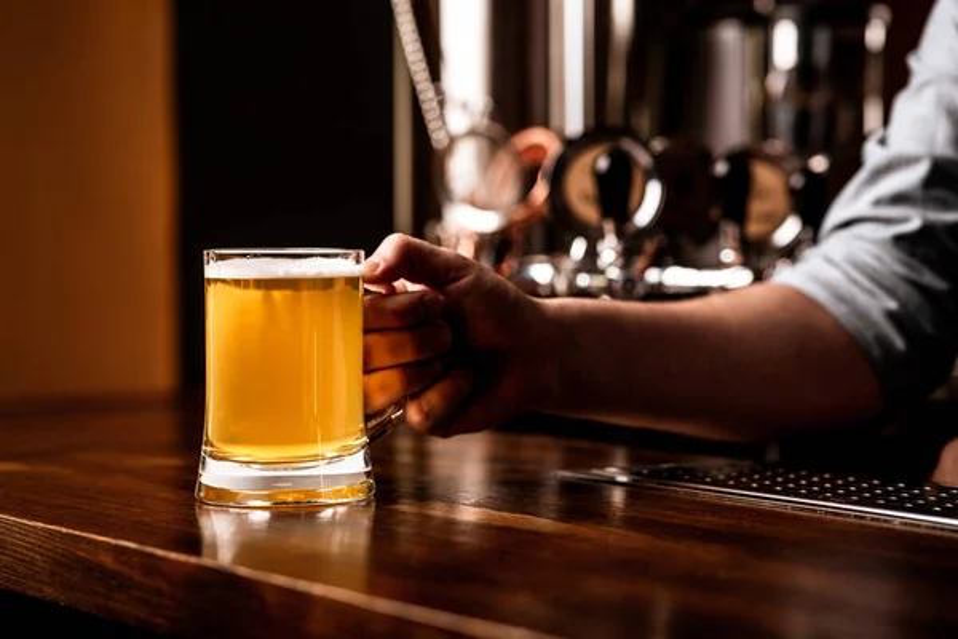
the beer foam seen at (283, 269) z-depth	1.22 meters
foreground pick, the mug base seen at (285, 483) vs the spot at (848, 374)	the mug base seen at (285, 483)
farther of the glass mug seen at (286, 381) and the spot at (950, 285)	the spot at (950, 285)
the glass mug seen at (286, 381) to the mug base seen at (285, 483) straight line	0.06 meters
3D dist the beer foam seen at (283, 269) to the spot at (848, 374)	0.53 meters
